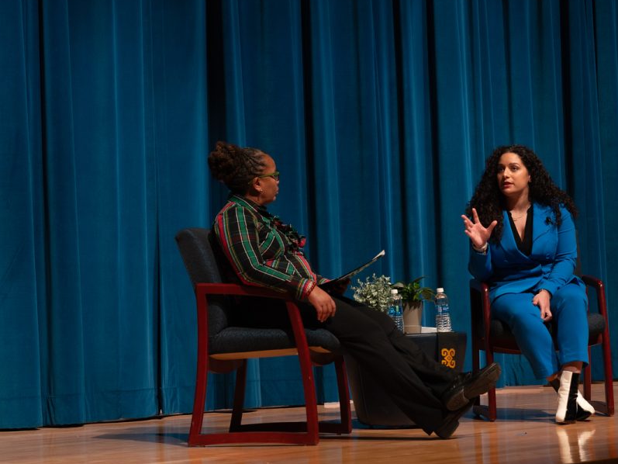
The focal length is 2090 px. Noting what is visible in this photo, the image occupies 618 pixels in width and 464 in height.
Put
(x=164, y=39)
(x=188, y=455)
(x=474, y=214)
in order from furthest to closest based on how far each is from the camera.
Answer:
(x=164, y=39)
(x=474, y=214)
(x=188, y=455)

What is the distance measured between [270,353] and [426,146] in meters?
4.85

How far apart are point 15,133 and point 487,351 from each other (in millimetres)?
2375

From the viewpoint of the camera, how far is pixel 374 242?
422 inches

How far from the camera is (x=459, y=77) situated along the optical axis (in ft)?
37.4

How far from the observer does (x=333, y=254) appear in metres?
10.4

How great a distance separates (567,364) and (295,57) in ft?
10.8

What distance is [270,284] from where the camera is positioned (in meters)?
6.55

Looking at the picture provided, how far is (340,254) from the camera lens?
10569mm

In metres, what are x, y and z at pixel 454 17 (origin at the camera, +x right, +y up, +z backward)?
(0.79, 1.17, -11.42)

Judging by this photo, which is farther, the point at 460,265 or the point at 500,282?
the point at 460,265

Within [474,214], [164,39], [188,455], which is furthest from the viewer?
[164,39]

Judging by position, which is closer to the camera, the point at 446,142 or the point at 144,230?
the point at 144,230

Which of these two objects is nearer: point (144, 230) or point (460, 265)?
point (144, 230)

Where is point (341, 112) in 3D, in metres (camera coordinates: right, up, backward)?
(0.17, 0.61, -10.72)

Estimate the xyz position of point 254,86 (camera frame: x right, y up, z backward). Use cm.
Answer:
(-26, 71, -1020)

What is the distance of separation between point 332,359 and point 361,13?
395 centimetres

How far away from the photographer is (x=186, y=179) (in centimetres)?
971

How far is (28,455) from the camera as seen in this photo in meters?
6.86

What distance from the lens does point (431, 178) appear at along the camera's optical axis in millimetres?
11361

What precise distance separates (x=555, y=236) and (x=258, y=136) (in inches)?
95.9

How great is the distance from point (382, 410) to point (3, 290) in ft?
6.63

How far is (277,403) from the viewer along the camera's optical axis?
33.1 feet
